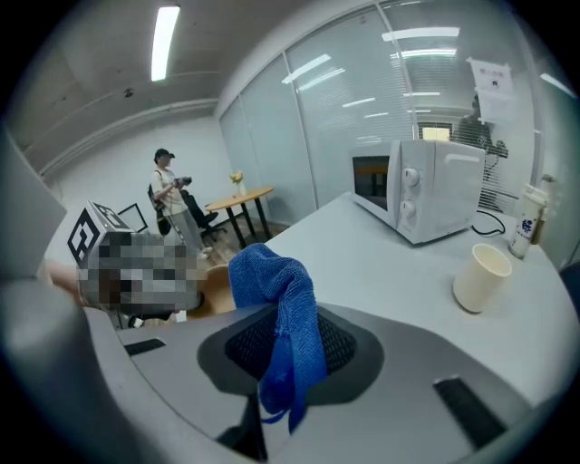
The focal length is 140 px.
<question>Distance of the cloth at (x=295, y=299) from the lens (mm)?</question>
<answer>90 millimetres</answer>
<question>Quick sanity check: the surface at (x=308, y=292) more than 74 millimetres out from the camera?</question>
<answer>yes</answer>
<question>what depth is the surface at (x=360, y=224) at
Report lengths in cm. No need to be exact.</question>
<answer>45 centimetres</answer>
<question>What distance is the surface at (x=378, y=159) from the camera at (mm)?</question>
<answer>345 millimetres</answer>
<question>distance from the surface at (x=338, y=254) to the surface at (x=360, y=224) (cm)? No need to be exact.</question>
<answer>17 centimetres</answer>
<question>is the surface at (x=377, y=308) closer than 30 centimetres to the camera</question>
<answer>yes</answer>
